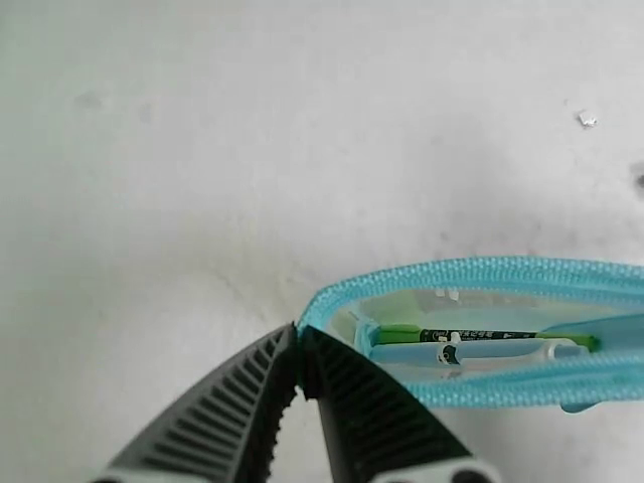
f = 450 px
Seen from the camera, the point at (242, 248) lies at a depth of 30.2 cm.
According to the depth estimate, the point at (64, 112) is 32.8 cm from the camera.
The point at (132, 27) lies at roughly 33.1 cm from the camera.
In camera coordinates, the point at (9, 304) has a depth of 31.3 cm.
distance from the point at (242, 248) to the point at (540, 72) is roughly 22.7 cm
